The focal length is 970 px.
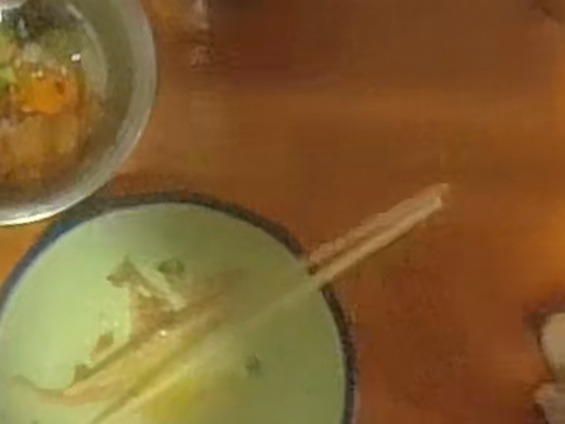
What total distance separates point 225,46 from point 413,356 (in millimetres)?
213

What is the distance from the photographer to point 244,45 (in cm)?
58.8

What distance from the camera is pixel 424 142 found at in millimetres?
586

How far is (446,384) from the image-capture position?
572mm

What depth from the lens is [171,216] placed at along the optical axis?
499 mm

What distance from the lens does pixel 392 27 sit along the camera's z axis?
580 mm

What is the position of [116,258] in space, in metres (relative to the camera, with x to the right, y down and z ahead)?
(-0.086, 0.024, 0.500)

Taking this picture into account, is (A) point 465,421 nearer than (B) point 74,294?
No

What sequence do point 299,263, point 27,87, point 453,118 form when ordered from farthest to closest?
point 453,118, point 27,87, point 299,263

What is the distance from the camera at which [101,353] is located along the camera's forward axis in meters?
0.504

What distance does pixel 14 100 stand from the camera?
52.8 cm

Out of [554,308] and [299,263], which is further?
[554,308]

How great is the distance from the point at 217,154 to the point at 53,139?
0.111 meters

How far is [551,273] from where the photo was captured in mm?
569

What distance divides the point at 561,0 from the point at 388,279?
0.597 ft

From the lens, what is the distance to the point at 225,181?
59.7 cm

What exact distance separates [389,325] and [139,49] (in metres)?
0.216

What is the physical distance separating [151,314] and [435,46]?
22.4cm

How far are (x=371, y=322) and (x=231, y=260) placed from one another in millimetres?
115

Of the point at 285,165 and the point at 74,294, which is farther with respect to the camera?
the point at 285,165

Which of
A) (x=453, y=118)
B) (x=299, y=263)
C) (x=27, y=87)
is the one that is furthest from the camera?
(x=453, y=118)

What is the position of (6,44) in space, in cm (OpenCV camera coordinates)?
(-15.1, -9.2, 52.4)

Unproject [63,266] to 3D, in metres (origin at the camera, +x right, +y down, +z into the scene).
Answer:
(-0.112, 0.028, 0.487)
